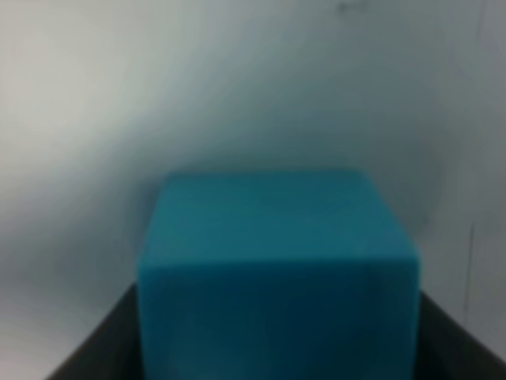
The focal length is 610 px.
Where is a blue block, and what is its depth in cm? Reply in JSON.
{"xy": [278, 246], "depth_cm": 8.1}
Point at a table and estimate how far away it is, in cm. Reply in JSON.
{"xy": [49, 65], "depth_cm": 10.2}
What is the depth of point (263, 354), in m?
0.080
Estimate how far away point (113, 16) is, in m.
0.101
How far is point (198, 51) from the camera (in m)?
0.102
